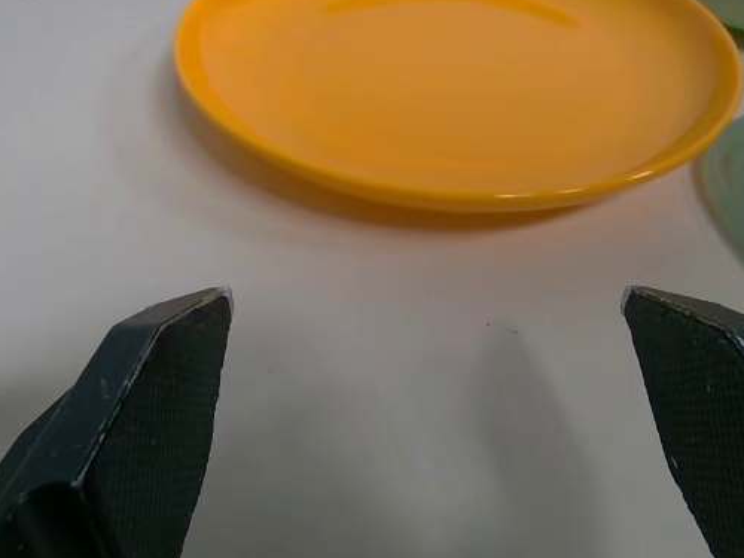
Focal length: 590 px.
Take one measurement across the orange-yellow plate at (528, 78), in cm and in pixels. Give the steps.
Actual span ≈ 18.5 cm
Endpoints: (177, 78), (743, 78)
Span in the image = 743 − 177 = 566 px
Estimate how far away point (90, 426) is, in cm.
6.2
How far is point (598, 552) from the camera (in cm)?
10.6
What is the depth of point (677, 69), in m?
0.216
